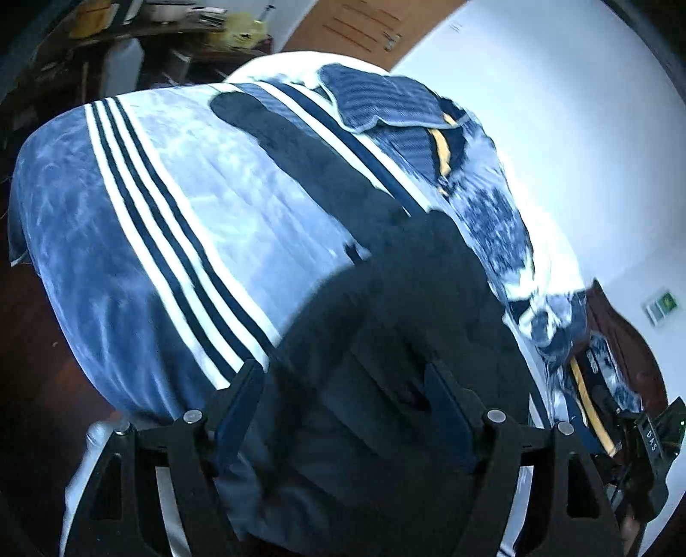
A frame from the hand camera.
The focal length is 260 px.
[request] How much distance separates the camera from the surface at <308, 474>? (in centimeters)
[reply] 19.4 cm
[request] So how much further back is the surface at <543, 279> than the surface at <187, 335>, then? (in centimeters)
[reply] 57.3 cm
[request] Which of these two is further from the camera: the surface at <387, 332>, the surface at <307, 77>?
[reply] the surface at <307, 77>
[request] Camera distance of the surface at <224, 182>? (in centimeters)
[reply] 31.5 cm
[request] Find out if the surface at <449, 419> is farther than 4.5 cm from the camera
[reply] yes
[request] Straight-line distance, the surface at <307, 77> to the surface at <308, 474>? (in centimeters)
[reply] 106.4 cm
